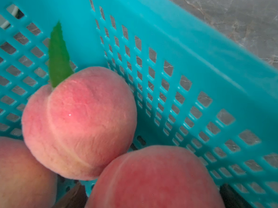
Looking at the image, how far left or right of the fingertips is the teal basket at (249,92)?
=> Right 32 millimeters
